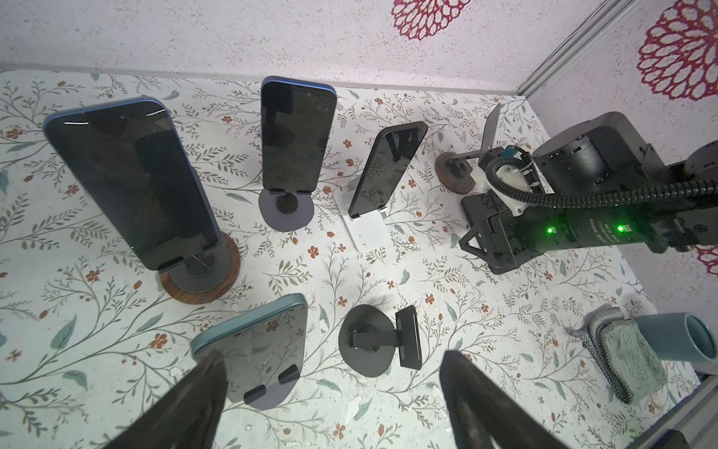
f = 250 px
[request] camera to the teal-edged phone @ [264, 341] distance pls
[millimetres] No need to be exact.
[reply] 176 mm.
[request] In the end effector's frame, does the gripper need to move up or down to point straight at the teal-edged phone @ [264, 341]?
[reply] Down.
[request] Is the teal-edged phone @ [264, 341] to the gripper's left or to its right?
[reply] Left.
